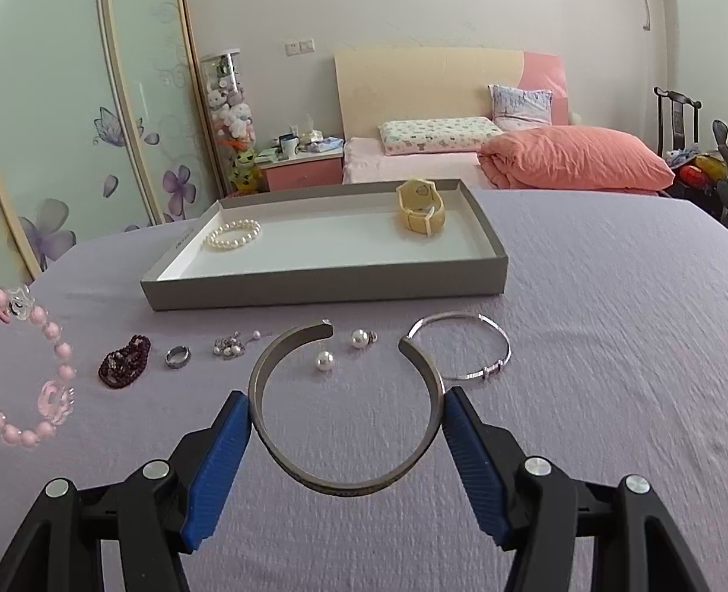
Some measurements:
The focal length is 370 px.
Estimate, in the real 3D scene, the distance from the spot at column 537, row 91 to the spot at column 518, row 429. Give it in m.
2.376m

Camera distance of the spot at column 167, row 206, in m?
1.610m

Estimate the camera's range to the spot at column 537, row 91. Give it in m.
1.851m

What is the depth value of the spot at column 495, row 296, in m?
0.285m

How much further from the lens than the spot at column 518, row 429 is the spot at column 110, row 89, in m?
0.926m

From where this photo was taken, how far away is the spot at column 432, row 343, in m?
0.249m

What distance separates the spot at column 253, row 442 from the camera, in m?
0.194m

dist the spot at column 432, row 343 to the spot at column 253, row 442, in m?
0.135m

